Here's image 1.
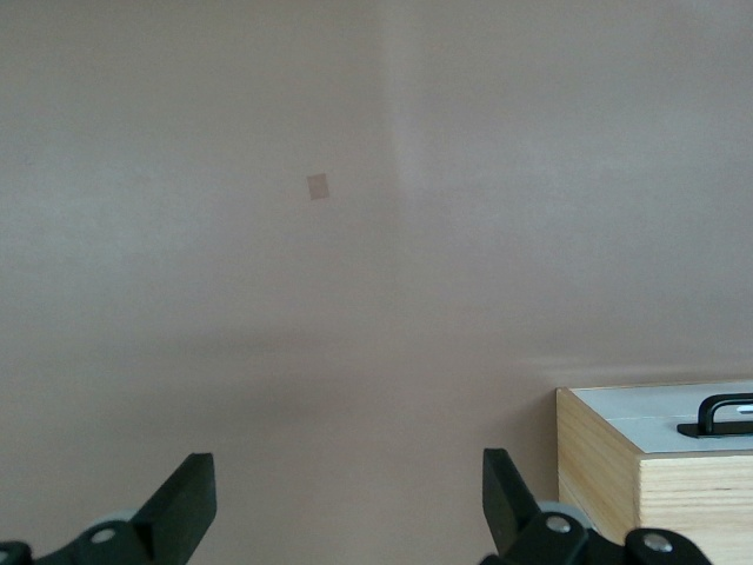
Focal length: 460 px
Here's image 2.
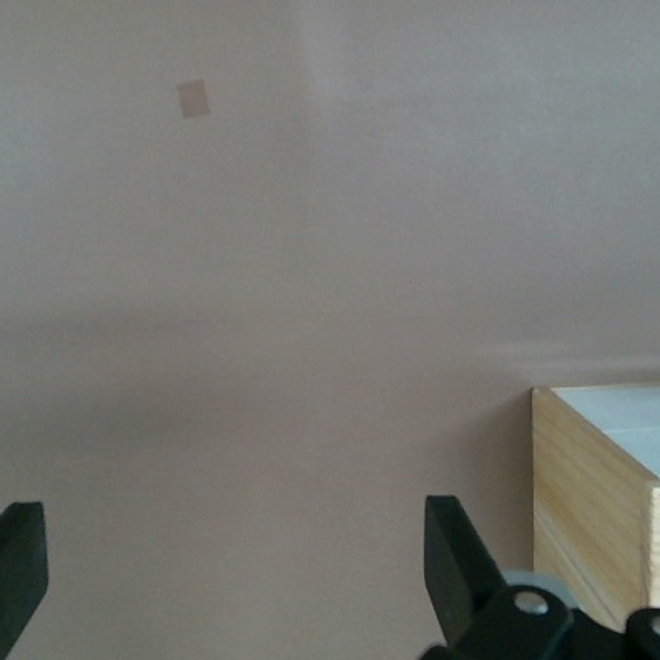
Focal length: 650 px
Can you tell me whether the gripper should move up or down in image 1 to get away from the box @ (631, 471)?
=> Up.
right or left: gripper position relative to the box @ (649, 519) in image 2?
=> Left.
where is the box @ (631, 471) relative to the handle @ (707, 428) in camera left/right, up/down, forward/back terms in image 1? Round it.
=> Left by 3 inches, down by 1 inch and back by 1 inch.
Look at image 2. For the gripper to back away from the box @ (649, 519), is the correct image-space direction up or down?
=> Up.
